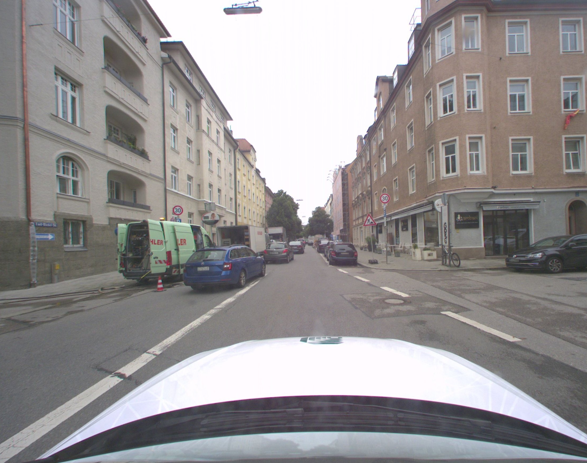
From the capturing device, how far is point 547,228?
13.2 meters

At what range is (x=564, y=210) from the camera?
13145mm

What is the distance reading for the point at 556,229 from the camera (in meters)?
13.2

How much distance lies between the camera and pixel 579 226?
44.2 ft

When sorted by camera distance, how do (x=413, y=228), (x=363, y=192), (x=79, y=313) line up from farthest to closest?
1. (x=363, y=192)
2. (x=413, y=228)
3. (x=79, y=313)

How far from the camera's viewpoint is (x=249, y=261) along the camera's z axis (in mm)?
9723

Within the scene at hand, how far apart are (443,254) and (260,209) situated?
51302 millimetres

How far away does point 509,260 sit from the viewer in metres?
9.47

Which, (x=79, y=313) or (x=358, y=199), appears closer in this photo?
(x=79, y=313)

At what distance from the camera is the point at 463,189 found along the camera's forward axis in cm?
1321

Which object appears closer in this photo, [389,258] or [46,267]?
[46,267]

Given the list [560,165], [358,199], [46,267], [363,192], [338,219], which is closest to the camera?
[46,267]

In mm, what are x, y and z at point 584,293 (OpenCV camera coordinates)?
(7054, 1486, 5535)

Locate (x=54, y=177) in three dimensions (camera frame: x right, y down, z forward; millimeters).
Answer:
(-10636, -2386, 12812)

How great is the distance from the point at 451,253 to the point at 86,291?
15.2 metres

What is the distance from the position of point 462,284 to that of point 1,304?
14034mm

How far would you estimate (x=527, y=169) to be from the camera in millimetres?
13736

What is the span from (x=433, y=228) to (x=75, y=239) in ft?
68.4

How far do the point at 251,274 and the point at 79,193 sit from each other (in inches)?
432

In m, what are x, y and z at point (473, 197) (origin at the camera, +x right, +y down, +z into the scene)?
(10.03, -1.86, 13.43)

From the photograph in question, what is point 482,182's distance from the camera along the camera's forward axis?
13.1 m

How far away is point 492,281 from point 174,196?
912 inches

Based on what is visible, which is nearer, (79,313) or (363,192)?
(79,313)
